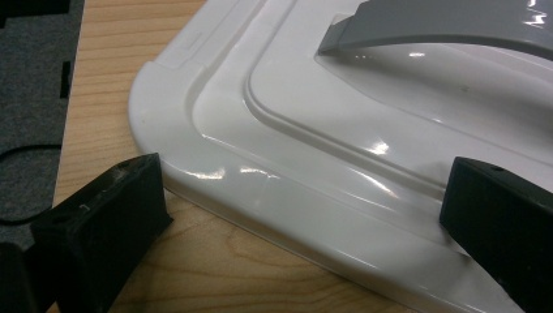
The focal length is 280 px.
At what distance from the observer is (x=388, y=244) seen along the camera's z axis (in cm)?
9.0

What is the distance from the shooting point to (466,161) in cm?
7.9

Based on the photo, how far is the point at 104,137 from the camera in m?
0.114

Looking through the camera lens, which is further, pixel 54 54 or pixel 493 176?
pixel 54 54

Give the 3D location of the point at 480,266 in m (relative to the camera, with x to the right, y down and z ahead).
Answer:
(0.057, 0.031, 0.078)

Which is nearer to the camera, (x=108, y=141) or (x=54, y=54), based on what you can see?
(x=108, y=141)

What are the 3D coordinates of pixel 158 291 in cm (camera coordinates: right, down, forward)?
(-3.8, 4.4, 9.1)

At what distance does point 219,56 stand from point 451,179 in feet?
0.324

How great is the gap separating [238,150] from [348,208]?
4.5 cm

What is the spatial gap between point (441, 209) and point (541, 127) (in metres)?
0.067

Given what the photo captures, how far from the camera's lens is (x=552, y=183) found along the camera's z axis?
107mm

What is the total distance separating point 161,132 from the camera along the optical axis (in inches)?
3.98

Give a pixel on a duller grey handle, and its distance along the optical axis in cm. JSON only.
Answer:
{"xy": [442, 25], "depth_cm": 9.3}

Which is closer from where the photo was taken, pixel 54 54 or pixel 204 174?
pixel 204 174

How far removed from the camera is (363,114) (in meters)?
0.115

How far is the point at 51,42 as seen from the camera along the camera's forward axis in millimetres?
925

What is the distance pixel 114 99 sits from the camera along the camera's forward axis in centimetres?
12.2

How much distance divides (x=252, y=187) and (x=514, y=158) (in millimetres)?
105

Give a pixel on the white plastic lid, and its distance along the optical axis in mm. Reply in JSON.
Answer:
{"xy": [339, 150], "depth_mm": 108}
